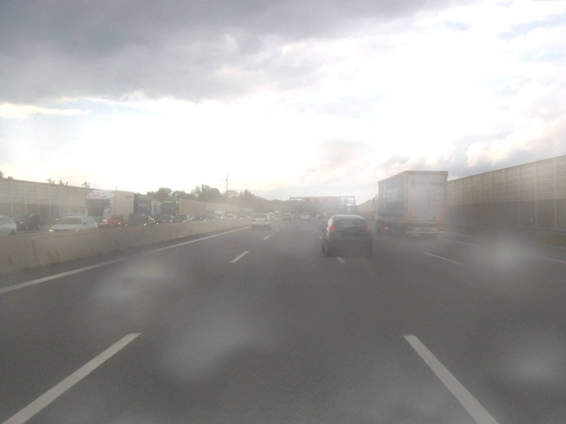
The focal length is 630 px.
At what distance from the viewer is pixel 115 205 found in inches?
2819

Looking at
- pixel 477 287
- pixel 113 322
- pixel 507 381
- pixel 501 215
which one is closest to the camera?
pixel 507 381

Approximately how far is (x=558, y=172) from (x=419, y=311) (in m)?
41.2

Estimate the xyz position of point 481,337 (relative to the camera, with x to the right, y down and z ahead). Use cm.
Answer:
(247, 149, 779)

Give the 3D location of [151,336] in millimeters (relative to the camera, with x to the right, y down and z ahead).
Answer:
(-1633, 1470, 7963)

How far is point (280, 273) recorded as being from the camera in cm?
1626

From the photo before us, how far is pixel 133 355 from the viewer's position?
22.8ft

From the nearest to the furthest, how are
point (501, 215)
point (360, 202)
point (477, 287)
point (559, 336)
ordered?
point (559, 336) < point (477, 287) < point (360, 202) < point (501, 215)

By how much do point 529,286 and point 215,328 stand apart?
8.05 meters

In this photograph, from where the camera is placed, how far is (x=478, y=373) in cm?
607

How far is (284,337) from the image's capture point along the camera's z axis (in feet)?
25.6

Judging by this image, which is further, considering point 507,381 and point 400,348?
point 400,348

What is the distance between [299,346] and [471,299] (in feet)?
16.6

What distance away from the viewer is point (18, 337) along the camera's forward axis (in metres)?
7.93

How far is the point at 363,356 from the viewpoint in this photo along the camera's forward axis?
22.2 ft

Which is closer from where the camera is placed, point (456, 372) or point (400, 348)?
point (456, 372)

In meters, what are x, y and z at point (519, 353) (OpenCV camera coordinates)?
(2.59, 1.47, 6.82)

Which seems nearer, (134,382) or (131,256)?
(134,382)

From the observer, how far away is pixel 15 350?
716 cm

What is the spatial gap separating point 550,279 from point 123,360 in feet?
38.3

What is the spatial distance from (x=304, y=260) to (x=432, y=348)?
13.7m

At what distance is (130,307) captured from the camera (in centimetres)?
1034

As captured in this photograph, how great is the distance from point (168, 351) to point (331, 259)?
14306mm
